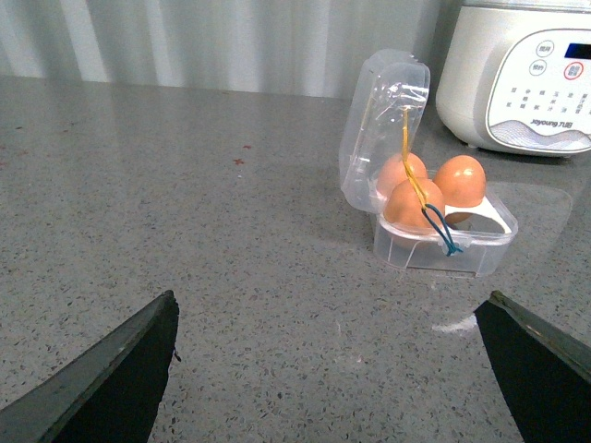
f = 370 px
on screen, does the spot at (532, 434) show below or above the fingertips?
The spot at (532, 434) appears below the fingertips in the photo.
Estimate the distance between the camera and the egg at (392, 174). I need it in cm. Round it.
The picture puts the egg at (392, 174) at a depth of 27 cm.
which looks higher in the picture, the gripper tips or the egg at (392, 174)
The egg at (392, 174) is higher in the picture.
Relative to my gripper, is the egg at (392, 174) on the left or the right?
To center on the egg at (392, 174), the arm must translate right.
